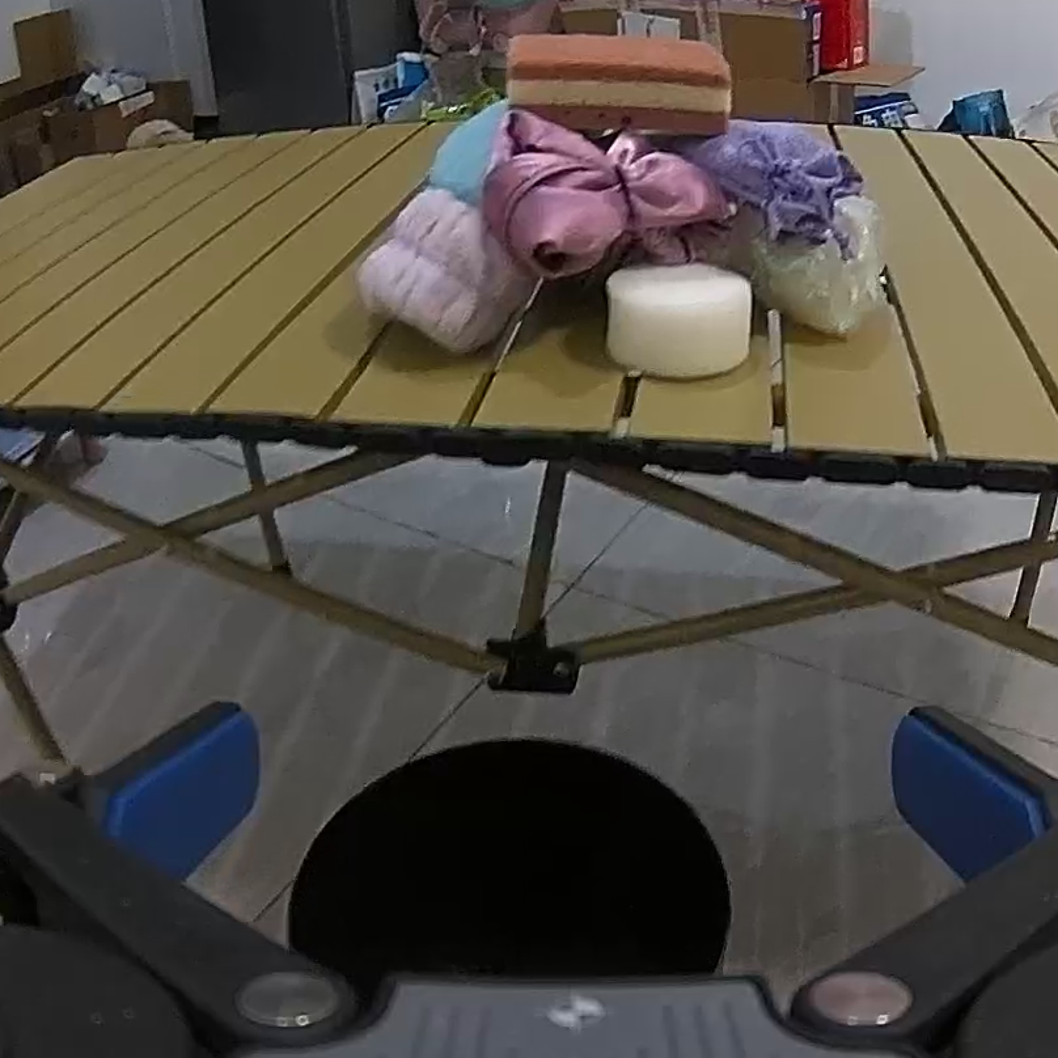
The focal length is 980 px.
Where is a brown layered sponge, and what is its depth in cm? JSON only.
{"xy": [620, 80], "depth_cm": 40.2}
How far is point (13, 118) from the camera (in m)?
2.809
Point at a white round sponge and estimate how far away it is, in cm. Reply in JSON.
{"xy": [678, 322], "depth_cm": 38.7}
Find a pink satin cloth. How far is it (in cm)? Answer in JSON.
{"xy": [597, 195], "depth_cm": 38.4}
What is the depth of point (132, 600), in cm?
107.0
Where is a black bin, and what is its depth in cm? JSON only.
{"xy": [508, 863], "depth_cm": 57.4}
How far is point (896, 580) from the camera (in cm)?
44.3
